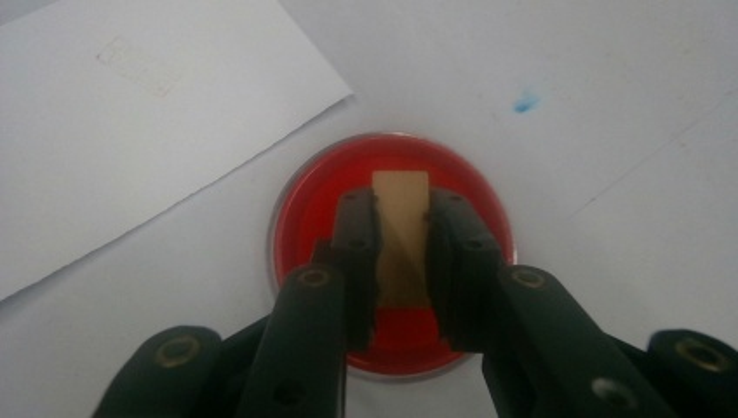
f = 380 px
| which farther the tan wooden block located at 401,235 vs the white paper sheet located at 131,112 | the white paper sheet |
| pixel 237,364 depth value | 0.064 m |
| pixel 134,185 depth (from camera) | 0.129 m |
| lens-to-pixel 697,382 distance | 0.053 m |
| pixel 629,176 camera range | 0.149 m |
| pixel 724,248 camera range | 0.144 m |
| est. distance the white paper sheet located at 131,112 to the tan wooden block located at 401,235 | 0.112 m |
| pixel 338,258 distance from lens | 0.077 m |
